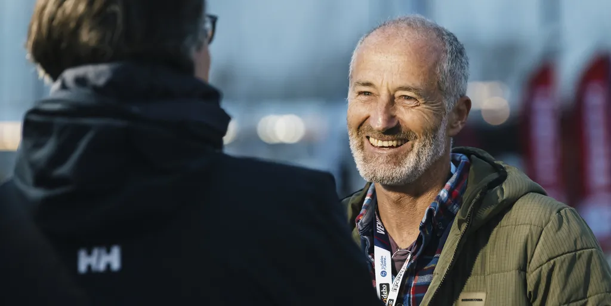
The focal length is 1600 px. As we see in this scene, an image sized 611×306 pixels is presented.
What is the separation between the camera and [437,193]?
201 inches

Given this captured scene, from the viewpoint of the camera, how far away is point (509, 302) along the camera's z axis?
438cm

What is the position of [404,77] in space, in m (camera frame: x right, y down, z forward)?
(0.31, -0.24, 5.05)

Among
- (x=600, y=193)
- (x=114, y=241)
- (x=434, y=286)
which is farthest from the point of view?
(x=600, y=193)

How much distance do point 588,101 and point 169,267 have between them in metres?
16.7

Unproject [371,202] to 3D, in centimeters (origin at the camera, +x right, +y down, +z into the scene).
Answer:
(22, 17, 534)

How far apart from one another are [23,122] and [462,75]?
9.41 feet

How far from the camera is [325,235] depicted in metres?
2.66

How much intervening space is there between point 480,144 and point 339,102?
13.1 feet

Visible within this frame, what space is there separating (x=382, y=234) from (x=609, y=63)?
46.6 feet

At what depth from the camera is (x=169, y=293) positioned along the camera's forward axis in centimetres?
254

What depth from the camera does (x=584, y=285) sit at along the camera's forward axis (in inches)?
172

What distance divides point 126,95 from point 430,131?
259 centimetres

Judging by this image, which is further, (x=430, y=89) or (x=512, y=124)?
(x=512, y=124)

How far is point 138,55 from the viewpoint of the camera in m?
2.62

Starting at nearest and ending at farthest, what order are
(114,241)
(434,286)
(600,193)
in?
1. (114,241)
2. (434,286)
3. (600,193)

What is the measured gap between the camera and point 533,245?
448cm

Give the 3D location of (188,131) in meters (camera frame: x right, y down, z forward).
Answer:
(-0.19, -0.03, 2.56)

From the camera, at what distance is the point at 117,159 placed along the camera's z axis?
2.46m

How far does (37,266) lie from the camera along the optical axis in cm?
253

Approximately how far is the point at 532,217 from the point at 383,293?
1.66ft

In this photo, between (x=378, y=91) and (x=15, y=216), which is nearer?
(x=15, y=216)

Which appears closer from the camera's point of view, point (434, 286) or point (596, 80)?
point (434, 286)
